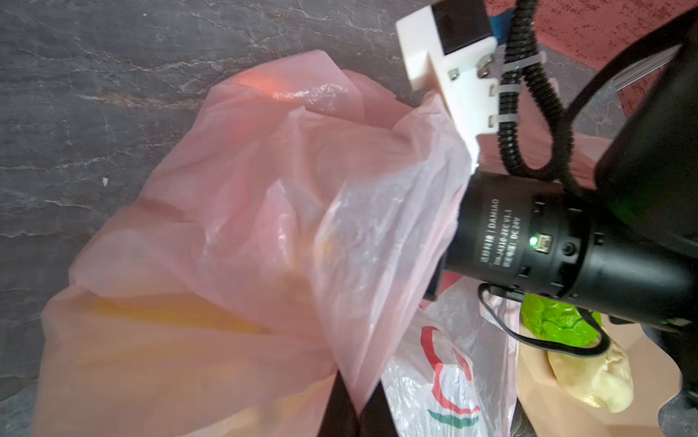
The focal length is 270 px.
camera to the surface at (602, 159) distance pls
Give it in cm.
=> Approximately 11.0cm.
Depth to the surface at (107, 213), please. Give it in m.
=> About 0.197m.
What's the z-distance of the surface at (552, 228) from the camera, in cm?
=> Maybe 11.6cm.
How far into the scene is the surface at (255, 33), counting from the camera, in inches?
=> The depth is 11.0in.
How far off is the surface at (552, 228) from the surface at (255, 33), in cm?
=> Looks like 31.0cm.
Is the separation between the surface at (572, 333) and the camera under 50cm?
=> Yep.
